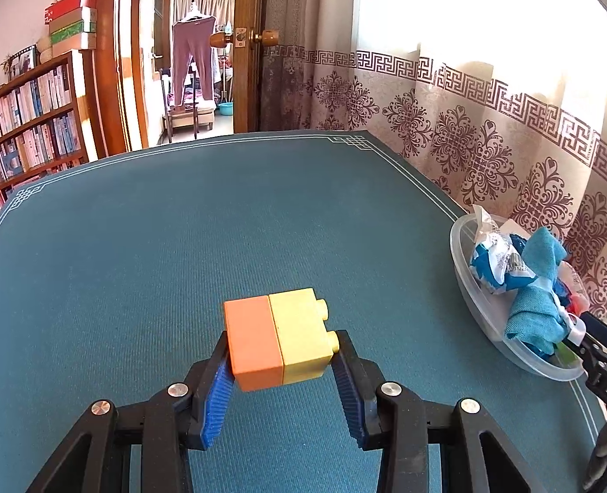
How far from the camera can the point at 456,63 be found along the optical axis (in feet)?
1.20

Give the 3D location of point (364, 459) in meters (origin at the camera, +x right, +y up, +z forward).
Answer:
(0.039, -0.126, 0.123)

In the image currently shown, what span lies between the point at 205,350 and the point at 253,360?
9.7 cm

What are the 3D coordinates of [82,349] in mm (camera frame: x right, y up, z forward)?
(-167, -76, 145)

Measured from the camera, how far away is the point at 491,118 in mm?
304

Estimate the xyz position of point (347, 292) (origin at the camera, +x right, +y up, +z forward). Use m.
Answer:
(0.036, -0.037, 0.221)

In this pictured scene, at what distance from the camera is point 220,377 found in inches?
3.31

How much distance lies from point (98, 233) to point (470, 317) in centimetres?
39.2

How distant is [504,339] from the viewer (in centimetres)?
15.7

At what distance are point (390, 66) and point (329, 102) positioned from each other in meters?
0.34

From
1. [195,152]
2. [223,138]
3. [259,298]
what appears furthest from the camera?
[223,138]

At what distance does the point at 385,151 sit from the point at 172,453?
0.53 meters

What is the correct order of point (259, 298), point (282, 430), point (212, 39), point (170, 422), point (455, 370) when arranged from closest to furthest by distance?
1. point (170, 422)
2. point (259, 298)
3. point (282, 430)
4. point (455, 370)
5. point (212, 39)

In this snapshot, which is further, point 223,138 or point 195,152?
point 223,138

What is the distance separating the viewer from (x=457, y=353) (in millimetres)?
183

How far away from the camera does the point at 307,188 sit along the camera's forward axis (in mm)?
337

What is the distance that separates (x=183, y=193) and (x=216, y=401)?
0.28m

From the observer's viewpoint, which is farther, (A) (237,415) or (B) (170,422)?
(A) (237,415)

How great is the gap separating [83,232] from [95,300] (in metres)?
0.12

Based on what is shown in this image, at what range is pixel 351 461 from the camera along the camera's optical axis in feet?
0.40

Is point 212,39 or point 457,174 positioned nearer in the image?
point 457,174

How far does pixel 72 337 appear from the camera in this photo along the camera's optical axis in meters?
0.15

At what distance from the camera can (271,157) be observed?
0.40m
